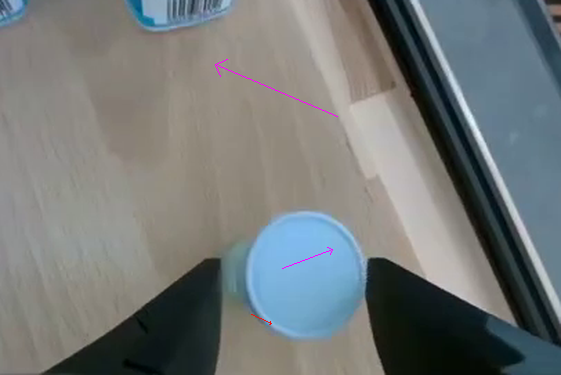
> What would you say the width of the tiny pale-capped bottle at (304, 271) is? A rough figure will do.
approximately 27 mm
